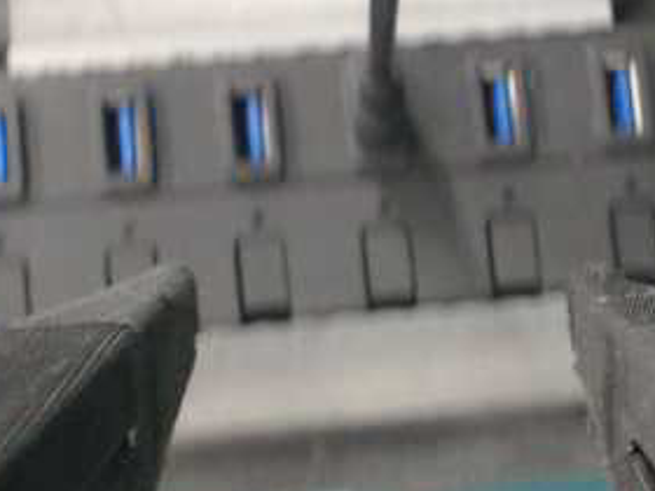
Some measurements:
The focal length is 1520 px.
The plug at (389, 115) has a depth from the camera of 23.5 cm.
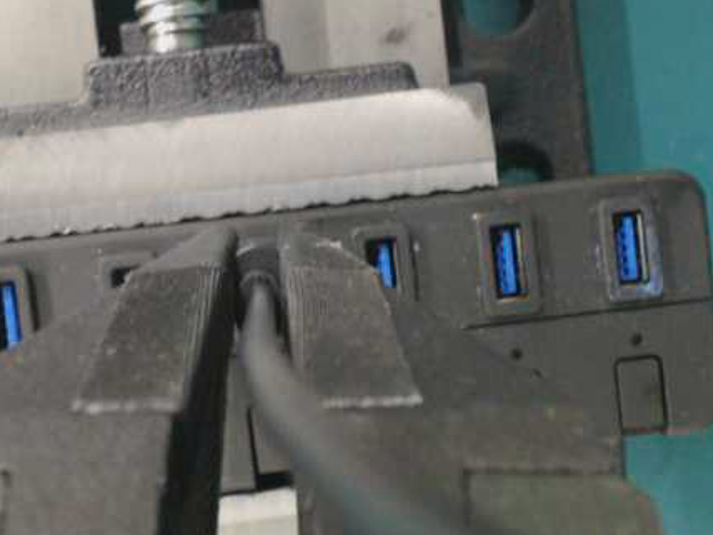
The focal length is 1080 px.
The long black plastic hub at (540, 335) has a depth from the camera of 17.9 cm.
